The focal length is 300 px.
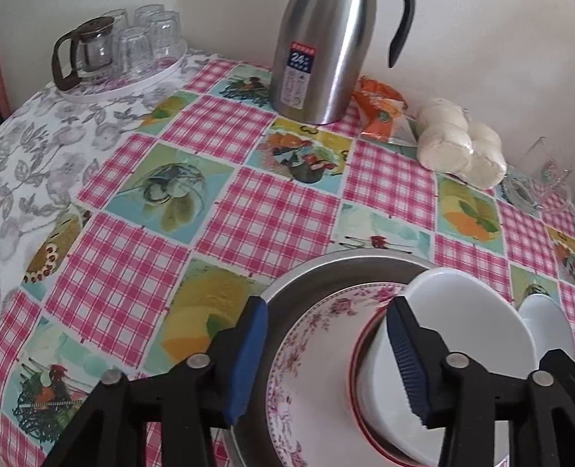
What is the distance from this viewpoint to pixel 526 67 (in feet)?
1.121

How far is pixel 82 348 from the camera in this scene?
207mm

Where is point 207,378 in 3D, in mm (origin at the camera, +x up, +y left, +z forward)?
(-40, 23, 75)

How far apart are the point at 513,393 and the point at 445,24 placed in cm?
52.7

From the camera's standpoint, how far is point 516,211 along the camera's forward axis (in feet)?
1.275

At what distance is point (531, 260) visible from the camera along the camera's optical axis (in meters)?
0.331

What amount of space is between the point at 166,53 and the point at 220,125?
9.08 inches

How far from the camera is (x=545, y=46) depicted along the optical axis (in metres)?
0.294

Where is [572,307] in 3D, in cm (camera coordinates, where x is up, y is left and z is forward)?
(-11.9, -42.6, 29.2)

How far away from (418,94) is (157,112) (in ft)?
1.462

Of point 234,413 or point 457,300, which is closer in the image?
point 234,413

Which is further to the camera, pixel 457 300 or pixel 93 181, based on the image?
pixel 93 181

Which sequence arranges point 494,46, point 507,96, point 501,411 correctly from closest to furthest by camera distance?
1. point 501,411
2. point 494,46
3. point 507,96

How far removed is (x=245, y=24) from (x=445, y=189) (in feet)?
1.509

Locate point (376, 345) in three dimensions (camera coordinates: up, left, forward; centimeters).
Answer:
(-5.0, -3.9, 12.3)

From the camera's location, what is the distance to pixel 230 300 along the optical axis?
0.258 meters

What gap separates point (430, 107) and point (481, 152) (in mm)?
107

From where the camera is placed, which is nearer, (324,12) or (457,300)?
(457,300)

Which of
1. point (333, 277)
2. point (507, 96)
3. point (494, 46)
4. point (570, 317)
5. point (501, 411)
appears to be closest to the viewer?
point (501, 411)

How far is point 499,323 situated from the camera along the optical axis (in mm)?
147

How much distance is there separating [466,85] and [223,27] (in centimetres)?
47.2

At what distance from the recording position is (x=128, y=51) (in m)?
0.369

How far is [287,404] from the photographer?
0.585 ft
